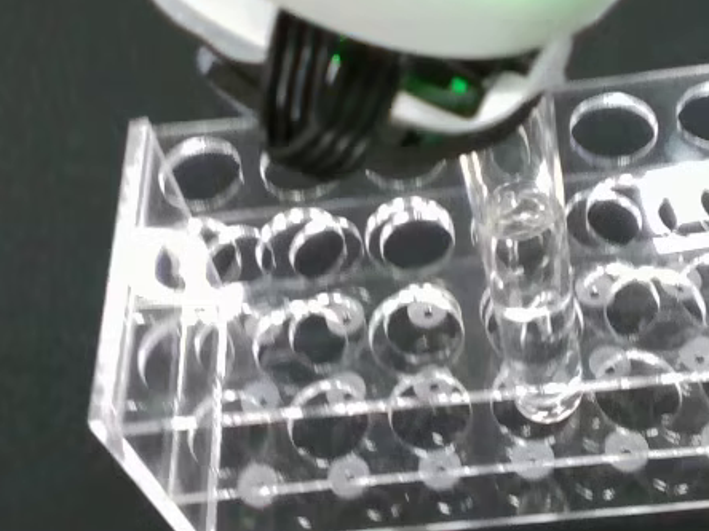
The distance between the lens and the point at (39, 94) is 359 millimetres.
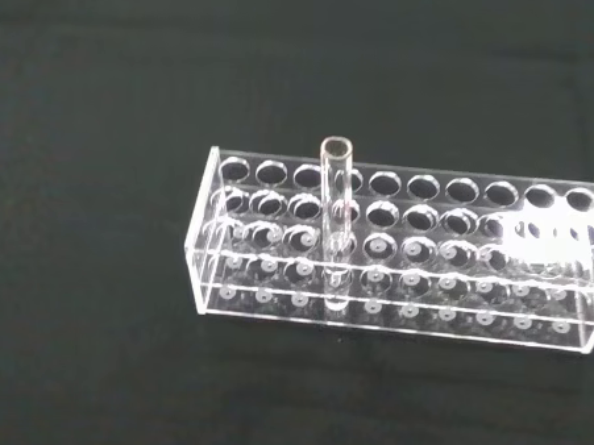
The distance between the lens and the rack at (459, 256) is 505 millimetres.
